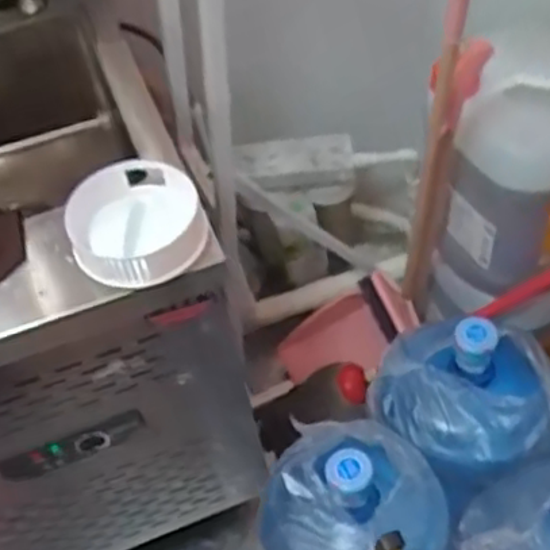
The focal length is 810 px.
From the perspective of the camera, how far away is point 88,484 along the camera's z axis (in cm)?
106.5

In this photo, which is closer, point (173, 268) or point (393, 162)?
point (173, 268)

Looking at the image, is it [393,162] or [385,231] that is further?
[385,231]

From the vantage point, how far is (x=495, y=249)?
116.3cm

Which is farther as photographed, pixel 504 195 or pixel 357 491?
pixel 504 195

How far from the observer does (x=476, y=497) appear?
1.082 metres

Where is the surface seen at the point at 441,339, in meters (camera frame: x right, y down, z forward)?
(0.244, 0.095, 1.173)

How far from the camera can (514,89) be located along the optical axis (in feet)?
3.597

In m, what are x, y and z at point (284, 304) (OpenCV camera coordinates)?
(0.019, 0.059, 1.598)

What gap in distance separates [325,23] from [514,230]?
0.589m

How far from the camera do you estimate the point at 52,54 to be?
1176mm

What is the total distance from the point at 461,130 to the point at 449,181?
0.077 meters

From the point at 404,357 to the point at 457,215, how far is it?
0.219 meters

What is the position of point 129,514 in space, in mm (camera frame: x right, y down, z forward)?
(-209, 344, 1168)

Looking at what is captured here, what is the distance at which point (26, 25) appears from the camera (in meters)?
1.087

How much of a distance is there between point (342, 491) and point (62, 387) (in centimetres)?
34.3

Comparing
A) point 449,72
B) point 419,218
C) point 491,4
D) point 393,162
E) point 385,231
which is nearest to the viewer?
point 449,72

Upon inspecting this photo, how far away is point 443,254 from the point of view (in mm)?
1290

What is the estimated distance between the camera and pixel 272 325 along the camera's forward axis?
1.641 metres

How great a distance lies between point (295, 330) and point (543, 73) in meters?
0.691

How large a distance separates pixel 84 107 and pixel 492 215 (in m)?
0.666

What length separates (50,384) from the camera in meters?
0.894

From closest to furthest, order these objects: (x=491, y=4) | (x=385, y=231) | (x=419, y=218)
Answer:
(x=419, y=218), (x=491, y=4), (x=385, y=231)
